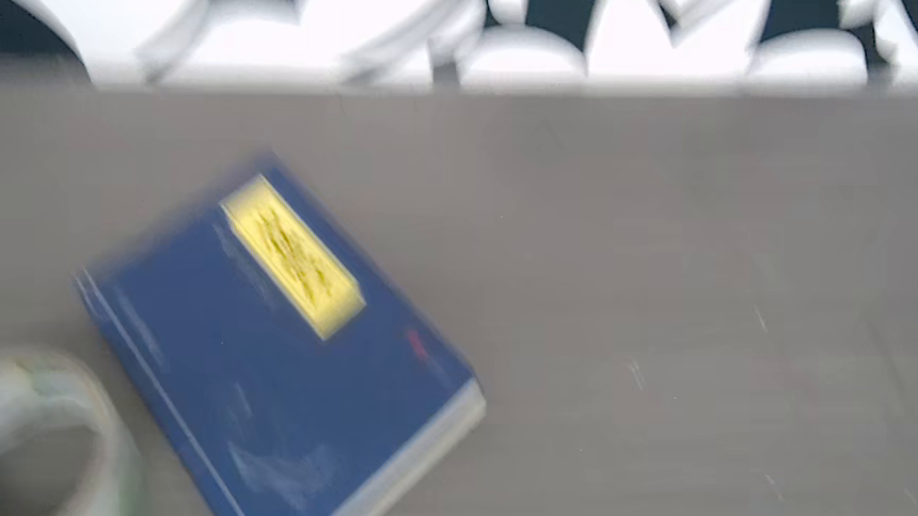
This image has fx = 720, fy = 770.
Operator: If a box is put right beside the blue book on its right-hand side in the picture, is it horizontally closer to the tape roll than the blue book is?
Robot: No
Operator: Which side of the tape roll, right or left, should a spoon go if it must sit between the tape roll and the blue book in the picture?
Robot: Right
